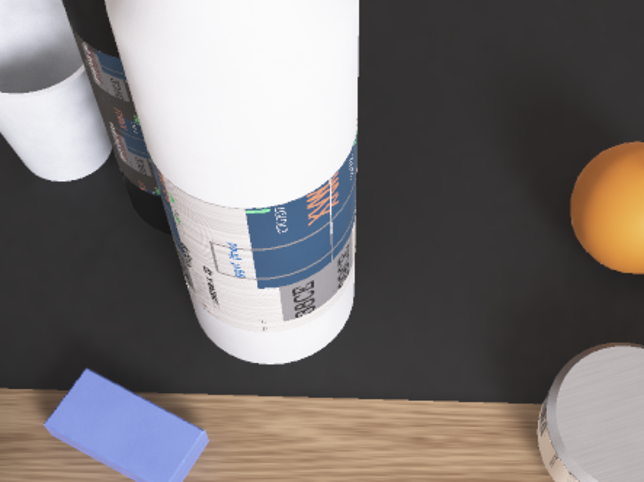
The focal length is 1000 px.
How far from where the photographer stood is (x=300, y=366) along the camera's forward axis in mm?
534

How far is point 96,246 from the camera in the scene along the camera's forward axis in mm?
574

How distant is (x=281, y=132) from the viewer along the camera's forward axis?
0.363 m

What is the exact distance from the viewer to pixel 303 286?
468 mm

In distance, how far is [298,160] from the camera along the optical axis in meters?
0.382

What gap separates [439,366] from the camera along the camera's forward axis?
532 mm

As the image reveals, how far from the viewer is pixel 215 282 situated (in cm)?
46.6

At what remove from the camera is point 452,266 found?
1.848ft

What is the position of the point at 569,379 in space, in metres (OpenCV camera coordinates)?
(0.123, 0.069, 0.487)

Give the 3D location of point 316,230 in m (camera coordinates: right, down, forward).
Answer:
(-0.002, -0.005, 0.433)

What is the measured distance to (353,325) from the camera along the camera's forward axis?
1.790 ft
